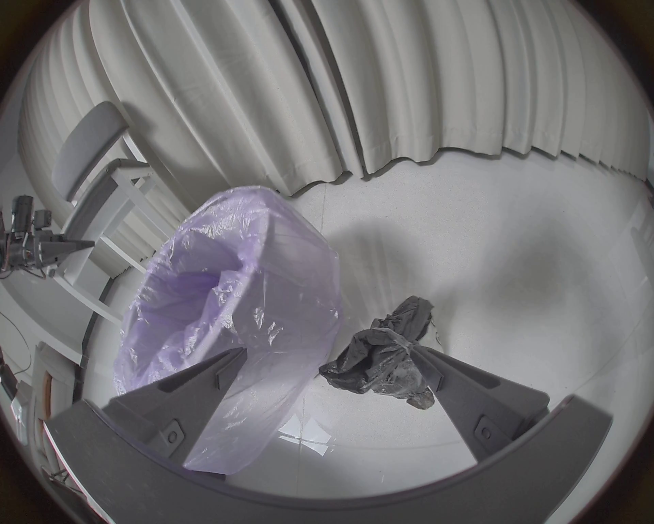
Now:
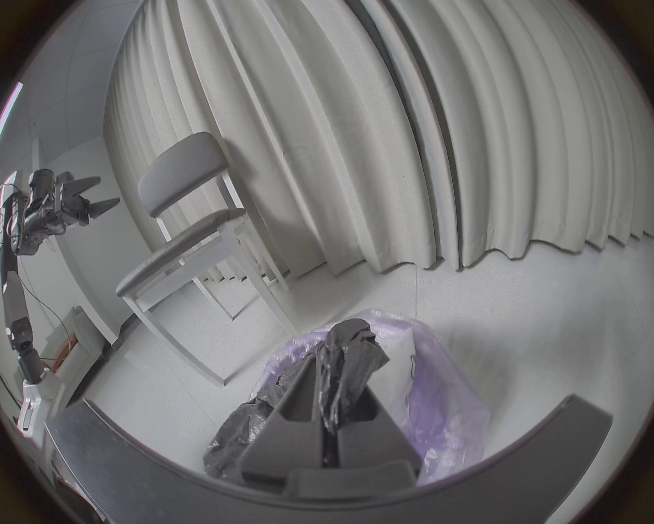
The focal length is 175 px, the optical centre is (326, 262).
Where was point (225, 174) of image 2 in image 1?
[126, 135]
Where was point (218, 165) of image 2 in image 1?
[118, 128]
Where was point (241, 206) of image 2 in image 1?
[144, 161]
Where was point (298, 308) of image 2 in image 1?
hidden
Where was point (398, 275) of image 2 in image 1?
[308, 195]
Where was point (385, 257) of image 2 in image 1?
[292, 179]
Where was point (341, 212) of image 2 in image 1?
[243, 144]
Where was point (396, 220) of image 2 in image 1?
[295, 139]
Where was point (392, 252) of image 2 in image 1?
[298, 173]
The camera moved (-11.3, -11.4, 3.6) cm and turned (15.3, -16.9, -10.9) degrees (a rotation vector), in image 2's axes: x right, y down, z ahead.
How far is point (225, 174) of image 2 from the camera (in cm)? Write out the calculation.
In image 1: (126, 135)
Lens distortion: too large to triangulate
Depth by eye ≈ 58.8 cm
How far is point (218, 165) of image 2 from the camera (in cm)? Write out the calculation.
In image 1: (118, 128)
Lens distortion: too large to triangulate
Depth by eye ≈ 55.4 cm
